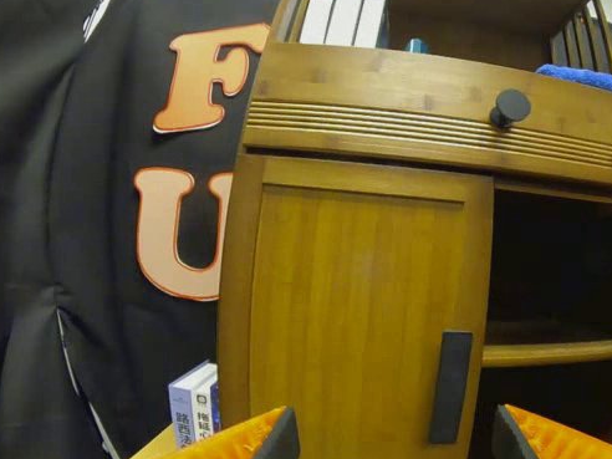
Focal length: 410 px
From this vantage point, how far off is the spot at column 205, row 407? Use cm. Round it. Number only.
52
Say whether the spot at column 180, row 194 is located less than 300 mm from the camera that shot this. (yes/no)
No
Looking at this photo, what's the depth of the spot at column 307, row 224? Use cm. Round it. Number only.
39
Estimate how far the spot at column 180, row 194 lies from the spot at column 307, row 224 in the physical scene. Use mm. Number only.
520
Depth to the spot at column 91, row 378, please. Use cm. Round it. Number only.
83
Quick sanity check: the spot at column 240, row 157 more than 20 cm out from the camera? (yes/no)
Yes
